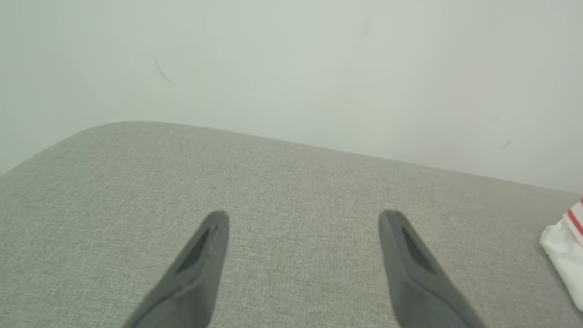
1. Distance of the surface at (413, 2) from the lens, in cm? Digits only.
55.0
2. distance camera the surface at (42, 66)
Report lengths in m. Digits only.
0.651
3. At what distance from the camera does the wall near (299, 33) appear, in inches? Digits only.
23.0
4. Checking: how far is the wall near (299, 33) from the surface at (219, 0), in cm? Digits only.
12.6
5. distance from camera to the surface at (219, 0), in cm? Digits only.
58.1
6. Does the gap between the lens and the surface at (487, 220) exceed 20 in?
No
